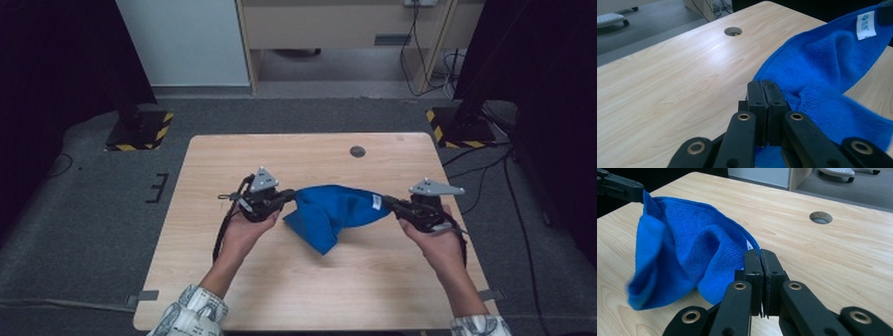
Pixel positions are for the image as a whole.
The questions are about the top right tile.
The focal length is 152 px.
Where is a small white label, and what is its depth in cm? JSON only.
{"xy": [865, 24], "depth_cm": 19.1}
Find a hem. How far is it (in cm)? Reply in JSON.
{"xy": [769, 73], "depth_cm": 14.8}
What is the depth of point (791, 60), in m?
0.170
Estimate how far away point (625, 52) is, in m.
1.239
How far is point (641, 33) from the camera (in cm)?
142.3
